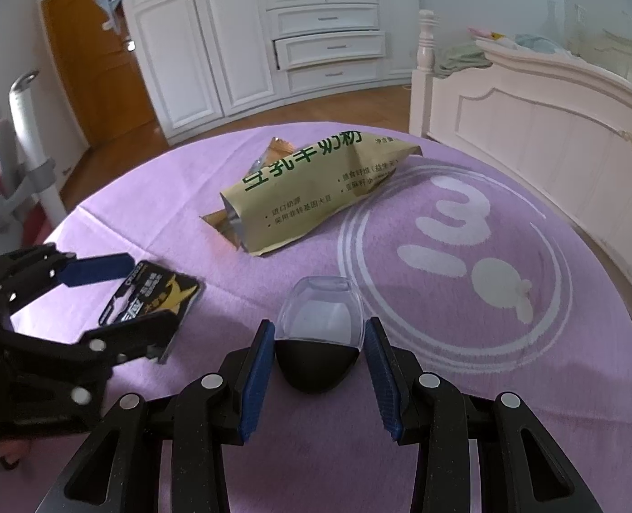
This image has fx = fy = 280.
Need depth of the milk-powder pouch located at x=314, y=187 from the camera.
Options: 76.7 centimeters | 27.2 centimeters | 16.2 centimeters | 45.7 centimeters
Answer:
16.2 centimeters
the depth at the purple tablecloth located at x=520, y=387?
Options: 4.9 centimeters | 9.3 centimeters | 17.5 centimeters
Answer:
9.3 centimeters
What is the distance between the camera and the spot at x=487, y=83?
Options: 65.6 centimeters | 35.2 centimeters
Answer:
65.6 centimeters
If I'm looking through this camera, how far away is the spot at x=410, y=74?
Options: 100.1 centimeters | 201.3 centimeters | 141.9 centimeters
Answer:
201.3 centimeters
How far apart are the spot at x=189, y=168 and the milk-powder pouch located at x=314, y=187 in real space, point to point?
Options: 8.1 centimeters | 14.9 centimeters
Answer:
14.9 centimeters
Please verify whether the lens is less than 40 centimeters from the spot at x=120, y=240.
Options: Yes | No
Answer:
Yes
